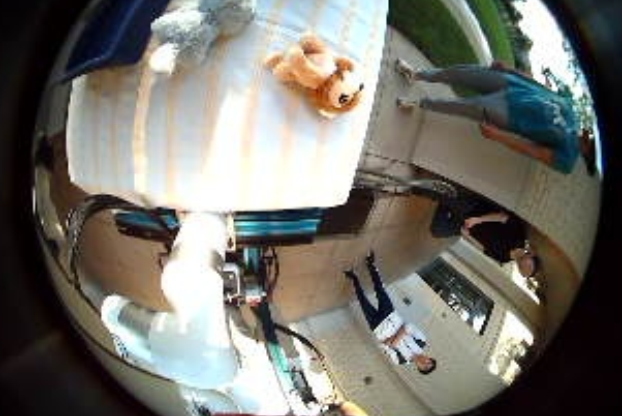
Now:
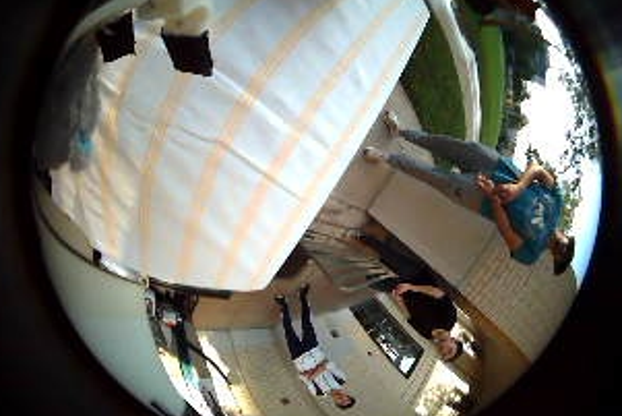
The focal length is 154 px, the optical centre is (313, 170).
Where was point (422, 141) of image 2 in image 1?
[440, 76]
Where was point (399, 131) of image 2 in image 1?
[415, 74]
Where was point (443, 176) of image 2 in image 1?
[469, 103]
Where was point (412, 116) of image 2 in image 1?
[421, 58]
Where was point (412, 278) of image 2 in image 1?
[475, 212]
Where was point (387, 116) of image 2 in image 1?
[399, 65]
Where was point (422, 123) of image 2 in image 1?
[432, 60]
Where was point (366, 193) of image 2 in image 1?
[406, 144]
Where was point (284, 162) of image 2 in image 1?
hidden
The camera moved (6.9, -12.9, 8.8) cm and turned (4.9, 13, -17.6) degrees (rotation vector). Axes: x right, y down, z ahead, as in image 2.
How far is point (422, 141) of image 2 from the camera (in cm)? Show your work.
Match in image 1: (440, 76)
Lens distortion: too large to triangulate
Depth by eye ≈ 108.8 cm
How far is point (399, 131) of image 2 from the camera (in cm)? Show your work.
Match in image 1: (415, 74)
Lens distortion: too large to triangulate
Depth by eye ≈ 128.5 cm
